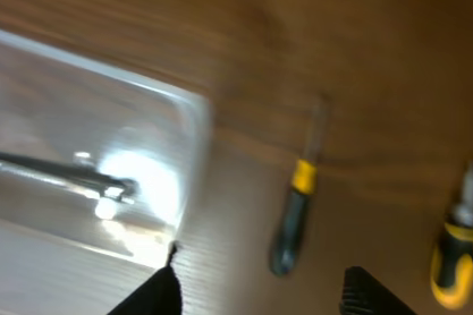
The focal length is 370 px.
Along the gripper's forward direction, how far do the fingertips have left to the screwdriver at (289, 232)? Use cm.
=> 17.6 centimeters
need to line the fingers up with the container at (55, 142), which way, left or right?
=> left
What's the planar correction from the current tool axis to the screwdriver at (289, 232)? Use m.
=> right by 0.023 meters / down by 0.106 meters
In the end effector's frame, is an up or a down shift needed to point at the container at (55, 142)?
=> down
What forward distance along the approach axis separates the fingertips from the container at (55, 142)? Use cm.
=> 20.7 centimeters
